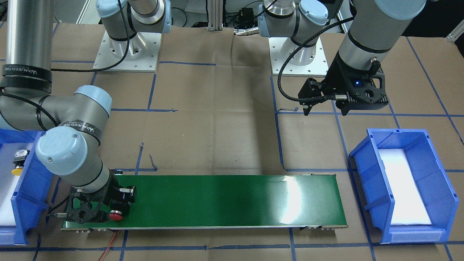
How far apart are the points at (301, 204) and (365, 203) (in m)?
0.24
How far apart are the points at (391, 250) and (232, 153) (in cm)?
56.8
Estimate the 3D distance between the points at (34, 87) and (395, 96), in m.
1.21
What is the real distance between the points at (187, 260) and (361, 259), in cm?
50.9
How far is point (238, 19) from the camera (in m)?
2.27
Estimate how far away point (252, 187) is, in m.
0.76
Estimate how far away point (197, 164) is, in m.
0.86
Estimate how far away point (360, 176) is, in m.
0.86
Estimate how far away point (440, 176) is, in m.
0.75
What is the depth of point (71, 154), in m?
0.43
